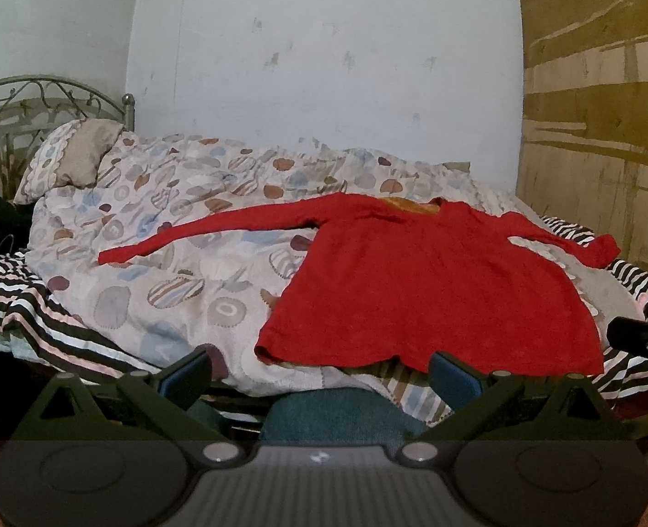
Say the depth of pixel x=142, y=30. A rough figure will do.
Around 153 centimeters
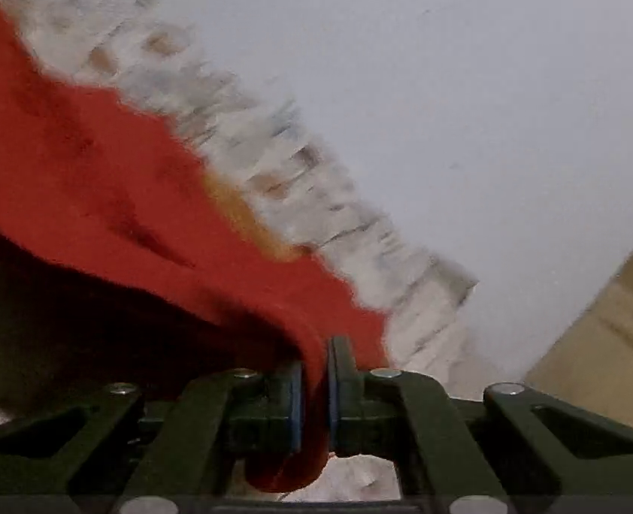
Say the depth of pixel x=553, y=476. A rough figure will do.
Around 7 centimeters
